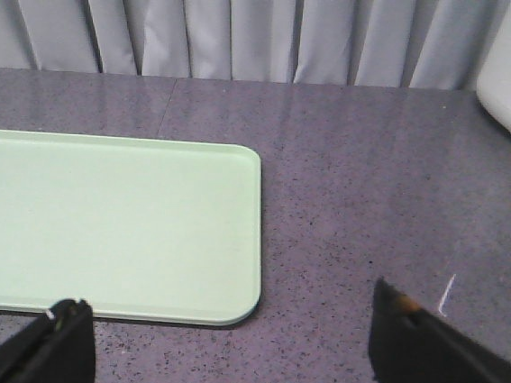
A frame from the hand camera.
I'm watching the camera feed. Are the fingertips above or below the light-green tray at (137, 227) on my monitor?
below
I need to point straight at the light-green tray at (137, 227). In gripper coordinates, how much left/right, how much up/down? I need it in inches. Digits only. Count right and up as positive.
[-3.4, -4.0]
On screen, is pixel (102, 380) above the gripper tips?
no
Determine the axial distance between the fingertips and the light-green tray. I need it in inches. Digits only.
11.8
